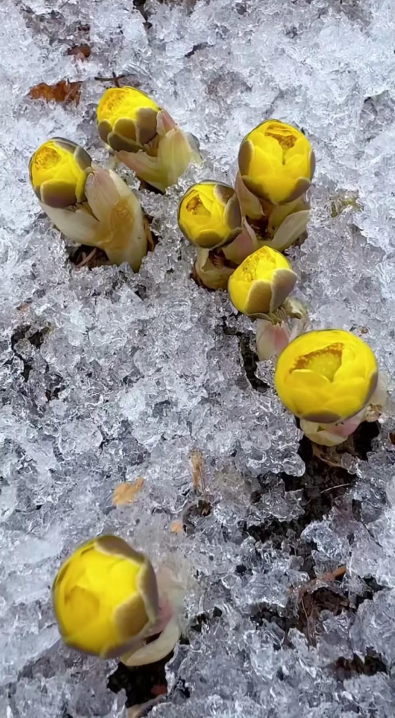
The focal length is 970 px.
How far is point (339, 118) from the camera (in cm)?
36.0
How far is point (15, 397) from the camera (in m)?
0.331
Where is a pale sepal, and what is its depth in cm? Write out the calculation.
Pixel: (74, 223)
Edges: (39, 203), (95, 235)
Apparent size = sqrt((95 - 39)^2 + (235 - 203)^2) = 64 px
True size ≈ 2.1 cm
Depth = focal length * true size / apparent size = 970 * 2.1 / 64 = 31.8 cm
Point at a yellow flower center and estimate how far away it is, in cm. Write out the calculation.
Pixel: (321, 360)
Edges: (291, 369), (341, 355)
Apparent size = sqrt((341 - 291)^2 + (369 - 355)^2) = 52 px
True size ≈ 1.4 cm
Depth = focal length * true size / apparent size = 970 * 1.4 / 52 = 26.1 cm
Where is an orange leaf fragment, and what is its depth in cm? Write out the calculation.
Pixel: (57, 92)
Edges: (29, 92), (80, 93)
Apparent size = sqrt((80 - 29)^2 + (93 - 92)^2) = 51 px
True size ≈ 2.0 cm
Depth = focal length * true size / apparent size = 970 * 2.0 / 51 = 38.0 cm
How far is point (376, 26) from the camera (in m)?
0.376
